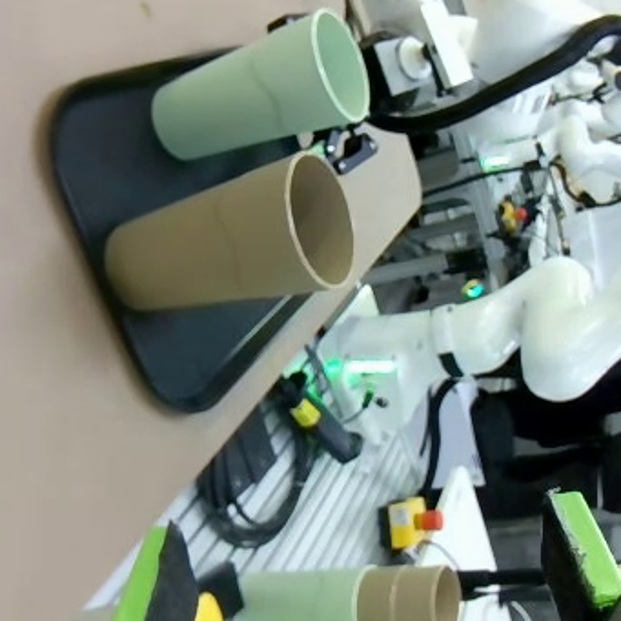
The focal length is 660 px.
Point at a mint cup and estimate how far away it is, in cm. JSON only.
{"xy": [294, 82], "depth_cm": 42.5}
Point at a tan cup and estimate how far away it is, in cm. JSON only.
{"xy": [266, 234], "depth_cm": 35.7}
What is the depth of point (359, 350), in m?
1.088
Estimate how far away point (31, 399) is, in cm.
35.7
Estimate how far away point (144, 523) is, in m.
0.418
